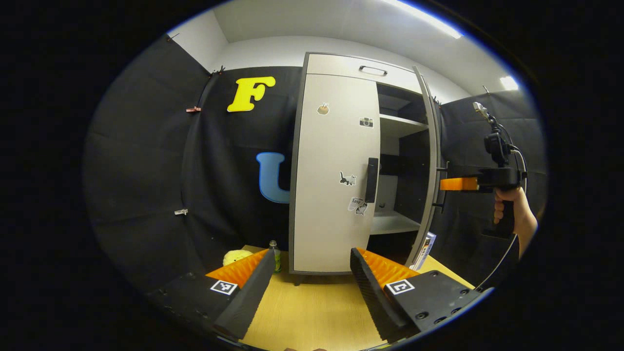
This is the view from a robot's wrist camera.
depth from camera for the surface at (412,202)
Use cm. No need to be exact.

61 cm

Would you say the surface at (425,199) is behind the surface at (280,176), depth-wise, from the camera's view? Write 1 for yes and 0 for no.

0

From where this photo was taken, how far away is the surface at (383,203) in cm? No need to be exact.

77 cm

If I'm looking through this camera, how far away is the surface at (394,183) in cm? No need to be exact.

77 cm

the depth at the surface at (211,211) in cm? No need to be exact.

82 cm

